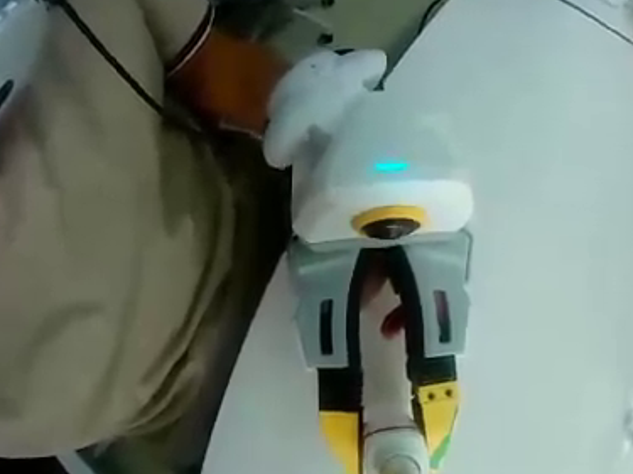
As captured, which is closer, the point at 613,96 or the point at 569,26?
the point at 613,96

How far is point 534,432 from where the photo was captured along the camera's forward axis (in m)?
0.186

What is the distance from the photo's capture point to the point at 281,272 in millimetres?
245

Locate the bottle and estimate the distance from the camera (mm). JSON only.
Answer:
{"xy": [389, 387], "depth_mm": 206}

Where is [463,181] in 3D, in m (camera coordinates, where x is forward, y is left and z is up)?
(0.116, -0.049, 0.021)

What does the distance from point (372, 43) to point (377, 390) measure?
4.264ft

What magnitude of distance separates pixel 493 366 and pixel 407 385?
6.1cm

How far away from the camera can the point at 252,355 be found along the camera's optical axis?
0.230 m

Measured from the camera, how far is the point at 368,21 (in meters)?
1.248

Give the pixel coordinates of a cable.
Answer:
(564, 4)

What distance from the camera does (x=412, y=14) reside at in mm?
1251

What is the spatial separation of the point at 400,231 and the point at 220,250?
0.642ft

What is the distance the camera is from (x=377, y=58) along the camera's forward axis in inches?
5.09

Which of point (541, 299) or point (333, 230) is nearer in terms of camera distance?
point (333, 230)

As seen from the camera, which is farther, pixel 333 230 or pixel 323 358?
pixel 323 358

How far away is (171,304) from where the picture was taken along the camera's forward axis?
25.5 cm

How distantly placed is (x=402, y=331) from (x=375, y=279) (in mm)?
37

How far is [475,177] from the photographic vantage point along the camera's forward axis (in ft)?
0.825

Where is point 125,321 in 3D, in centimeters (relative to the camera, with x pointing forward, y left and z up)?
(22.9, 14.1, -5.1)
